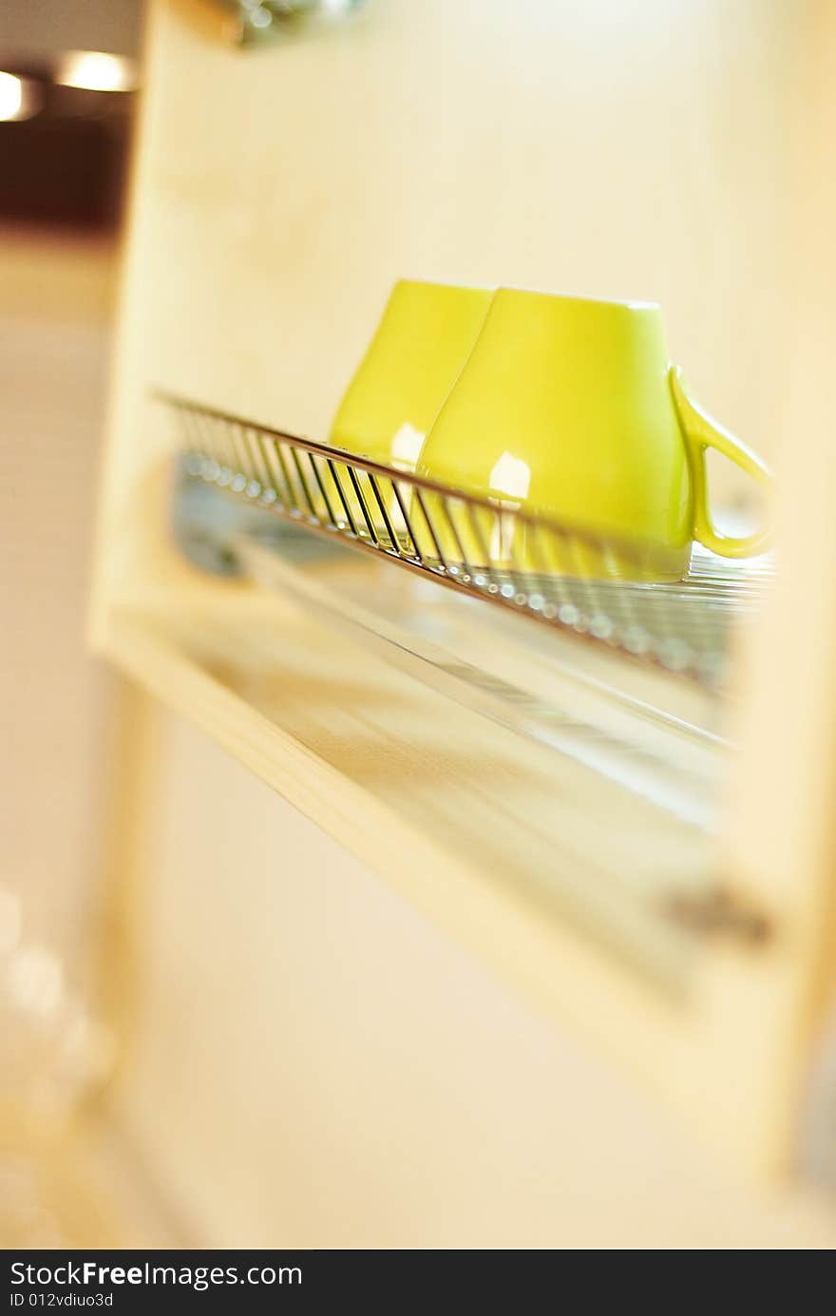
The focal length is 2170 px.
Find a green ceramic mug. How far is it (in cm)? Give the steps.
Pixel: (582, 441)
Endpoints: (469, 357), (740, 557)
Span in pixels = √((740 − 469)² + (557 − 357)²) = 337 px
Real span ≈ 10.8 cm
Distance from the camera = focal length × real span ÷ span in pixels = 2170 × 10.8 ÷ 337 = 69.5 cm
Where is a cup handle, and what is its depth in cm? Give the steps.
Pixel: (696, 454)
Endpoints: (678, 366), (743, 557)
Span in pixels = √((743 − 678)² + (557 − 366)²) = 202 px
Real span ≈ 6.5 cm
Distance from the camera = focal length × real span ÷ span in pixels = 2170 × 6.5 ÷ 202 = 69.8 cm
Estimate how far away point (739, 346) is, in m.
0.842
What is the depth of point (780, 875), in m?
0.513
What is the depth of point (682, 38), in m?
0.844
